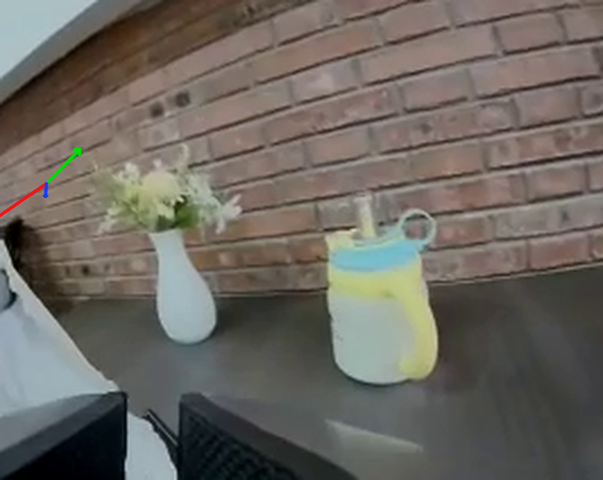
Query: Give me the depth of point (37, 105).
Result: 0.724 m.
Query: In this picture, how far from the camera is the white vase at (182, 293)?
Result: 0.553 m.
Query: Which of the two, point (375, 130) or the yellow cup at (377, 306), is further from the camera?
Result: Point (375, 130).
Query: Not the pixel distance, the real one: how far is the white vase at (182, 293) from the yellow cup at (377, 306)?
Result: 0.324 m.
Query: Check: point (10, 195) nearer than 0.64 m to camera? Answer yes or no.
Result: No.
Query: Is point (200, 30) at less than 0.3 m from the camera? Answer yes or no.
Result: No.
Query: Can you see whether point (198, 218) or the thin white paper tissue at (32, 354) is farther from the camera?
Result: Point (198, 218).
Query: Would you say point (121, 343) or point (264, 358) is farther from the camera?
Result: Point (121, 343).
